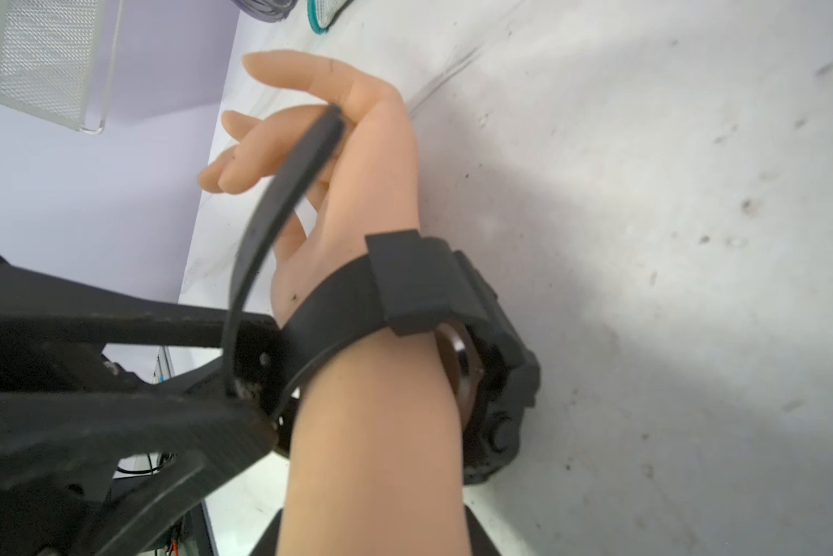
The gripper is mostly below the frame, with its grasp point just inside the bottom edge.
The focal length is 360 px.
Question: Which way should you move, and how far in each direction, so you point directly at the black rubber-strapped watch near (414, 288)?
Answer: Move 0.008 m to the right and 0.060 m up to align with the black rubber-strapped watch near (414, 288).

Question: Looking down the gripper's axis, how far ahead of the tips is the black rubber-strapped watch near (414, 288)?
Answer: 0.006 m in the pointing direction.

